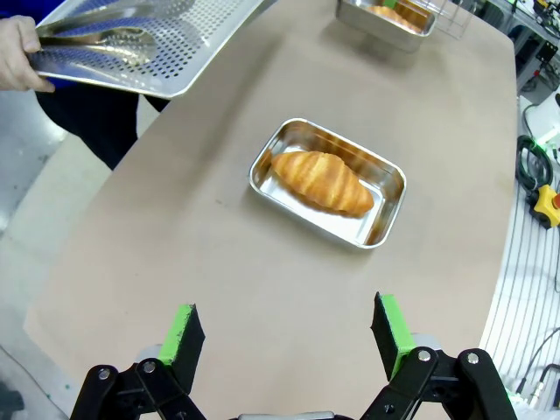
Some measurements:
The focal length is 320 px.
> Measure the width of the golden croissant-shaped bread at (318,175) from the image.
roughly 6.9 centimetres
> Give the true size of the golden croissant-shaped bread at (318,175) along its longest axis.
roughly 13.4 centimetres
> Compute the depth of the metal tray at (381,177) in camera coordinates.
roughly 41.8 centimetres
